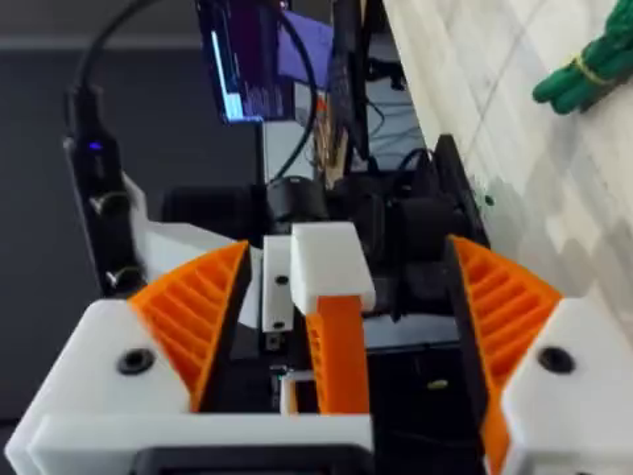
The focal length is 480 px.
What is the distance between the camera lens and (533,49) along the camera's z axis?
0.33 metres

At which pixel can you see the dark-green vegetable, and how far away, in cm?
[624, 53], 22.6 cm

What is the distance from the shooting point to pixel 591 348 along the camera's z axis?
5.59 inches

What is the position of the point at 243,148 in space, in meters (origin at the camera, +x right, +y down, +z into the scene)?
(-0.463, -0.567, 3.076)

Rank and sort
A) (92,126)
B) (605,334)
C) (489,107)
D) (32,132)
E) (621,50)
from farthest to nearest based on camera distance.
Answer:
(32,132) > (489,107) > (92,126) > (621,50) > (605,334)

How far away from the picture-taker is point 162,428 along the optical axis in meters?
0.12

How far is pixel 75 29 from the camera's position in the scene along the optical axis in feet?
10.86

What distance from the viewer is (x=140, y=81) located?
3.38 metres

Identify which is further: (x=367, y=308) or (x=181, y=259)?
(x=181, y=259)

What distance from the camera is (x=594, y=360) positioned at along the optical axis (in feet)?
0.45

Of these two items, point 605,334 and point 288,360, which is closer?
point 605,334

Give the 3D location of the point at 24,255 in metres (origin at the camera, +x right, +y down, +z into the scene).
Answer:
(-1.489, 0.090, 2.511)

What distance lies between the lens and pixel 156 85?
11.047ft

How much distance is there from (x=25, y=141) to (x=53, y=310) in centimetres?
115.6

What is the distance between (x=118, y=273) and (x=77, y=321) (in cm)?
227.7

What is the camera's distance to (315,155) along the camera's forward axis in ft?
8.46

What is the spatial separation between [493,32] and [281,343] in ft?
0.99

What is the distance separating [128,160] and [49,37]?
1166mm
